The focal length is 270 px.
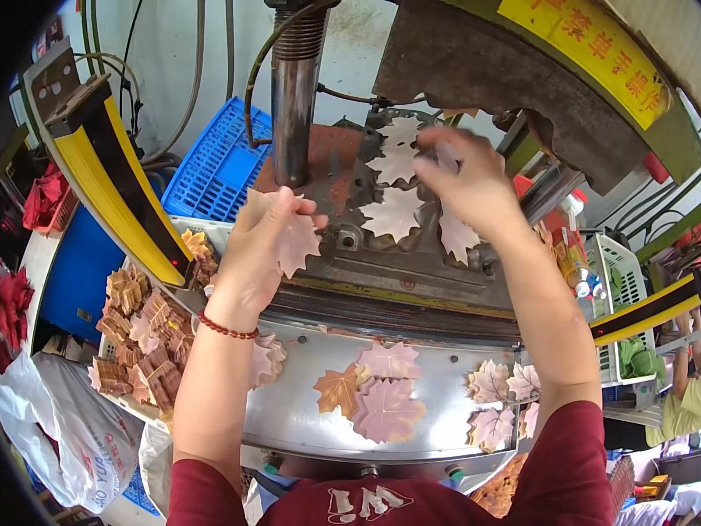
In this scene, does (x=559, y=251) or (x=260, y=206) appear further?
(x=559, y=251)

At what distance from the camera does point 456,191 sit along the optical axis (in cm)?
22.1

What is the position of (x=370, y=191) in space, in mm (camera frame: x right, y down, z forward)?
(24, -88, 324)

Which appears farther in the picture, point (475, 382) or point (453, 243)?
point (475, 382)

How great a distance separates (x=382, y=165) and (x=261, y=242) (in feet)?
0.698

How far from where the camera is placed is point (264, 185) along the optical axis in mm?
377

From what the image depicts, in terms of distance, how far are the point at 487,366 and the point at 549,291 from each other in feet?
0.875

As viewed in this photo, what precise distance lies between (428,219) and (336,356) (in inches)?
9.52

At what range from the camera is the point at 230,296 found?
0.722 ft

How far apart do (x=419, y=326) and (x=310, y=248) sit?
0.204 meters

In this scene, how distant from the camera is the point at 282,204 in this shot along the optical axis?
223mm

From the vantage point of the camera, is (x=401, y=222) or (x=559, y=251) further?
(x=559, y=251)

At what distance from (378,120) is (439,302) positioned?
0.306 m

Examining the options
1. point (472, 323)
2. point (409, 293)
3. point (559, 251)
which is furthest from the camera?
point (559, 251)

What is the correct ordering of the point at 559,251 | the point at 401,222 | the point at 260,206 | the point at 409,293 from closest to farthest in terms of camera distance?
the point at 260,206 → the point at 401,222 → the point at 409,293 → the point at 559,251

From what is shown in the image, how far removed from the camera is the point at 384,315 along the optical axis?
37.6cm

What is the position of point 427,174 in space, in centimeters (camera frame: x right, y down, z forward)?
(7.2, -8.5, 24.0)

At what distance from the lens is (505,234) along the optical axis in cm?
19.7

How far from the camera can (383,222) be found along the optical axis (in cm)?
30.1

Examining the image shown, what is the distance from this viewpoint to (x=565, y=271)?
430mm

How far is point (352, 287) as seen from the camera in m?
0.342

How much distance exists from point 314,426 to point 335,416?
35mm

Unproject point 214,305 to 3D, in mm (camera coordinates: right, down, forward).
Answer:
(-124, 37, 219)
